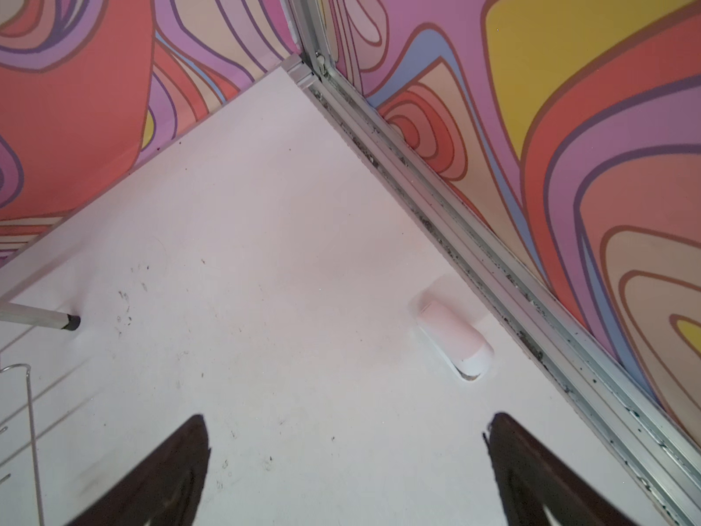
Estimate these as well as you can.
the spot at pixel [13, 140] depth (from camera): 0.33 metres
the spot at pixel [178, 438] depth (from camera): 0.08 metres
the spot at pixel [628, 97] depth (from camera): 0.14 metres
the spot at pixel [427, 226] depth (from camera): 0.30 metres
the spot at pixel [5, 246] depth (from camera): 0.40 metres
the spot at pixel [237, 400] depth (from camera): 0.26 metres
